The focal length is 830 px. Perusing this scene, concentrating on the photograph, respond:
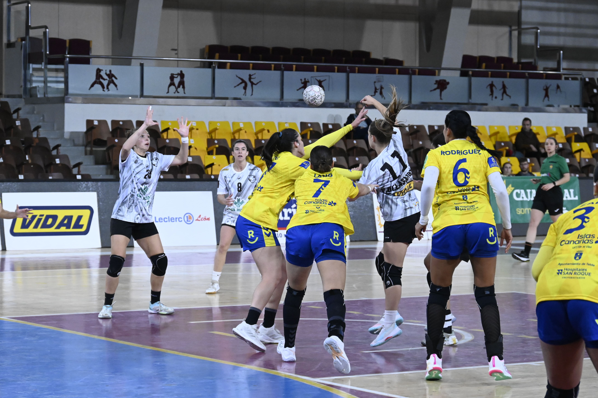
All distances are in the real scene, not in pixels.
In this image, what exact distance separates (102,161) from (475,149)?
51.7ft

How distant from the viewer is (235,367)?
269 inches

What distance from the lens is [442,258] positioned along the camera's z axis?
650 cm

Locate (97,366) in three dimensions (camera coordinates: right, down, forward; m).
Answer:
(-1.66, 1.37, 6.80)

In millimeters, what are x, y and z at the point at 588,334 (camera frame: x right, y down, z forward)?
(1359, 636, 3924)

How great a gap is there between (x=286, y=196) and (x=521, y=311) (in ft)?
12.8

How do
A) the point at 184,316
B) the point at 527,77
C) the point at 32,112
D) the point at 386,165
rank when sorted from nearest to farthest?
the point at 386,165
the point at 184,316
the point at 32,112
the point at 527,77

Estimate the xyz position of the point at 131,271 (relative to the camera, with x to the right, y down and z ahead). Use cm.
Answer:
(-280, 121, 1381)

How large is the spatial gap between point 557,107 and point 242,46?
10761mm

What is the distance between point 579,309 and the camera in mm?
3976

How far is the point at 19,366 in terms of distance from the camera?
677 centimetres

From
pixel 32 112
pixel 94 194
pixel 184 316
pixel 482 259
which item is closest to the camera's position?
pixel 482 259

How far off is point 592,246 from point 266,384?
298cm

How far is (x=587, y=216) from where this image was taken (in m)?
4.16

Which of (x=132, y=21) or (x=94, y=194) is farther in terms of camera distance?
(x=132, y=21)

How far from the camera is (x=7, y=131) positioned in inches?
830

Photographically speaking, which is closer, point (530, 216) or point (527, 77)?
point (530, 216)

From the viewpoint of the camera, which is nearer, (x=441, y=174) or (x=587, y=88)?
(x=441, y=174)

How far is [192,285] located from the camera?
480 inches

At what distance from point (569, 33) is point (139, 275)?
26.8 metres

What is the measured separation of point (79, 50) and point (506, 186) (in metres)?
13.4

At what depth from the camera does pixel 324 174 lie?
6843 mm

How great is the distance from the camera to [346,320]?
9225 millimetres
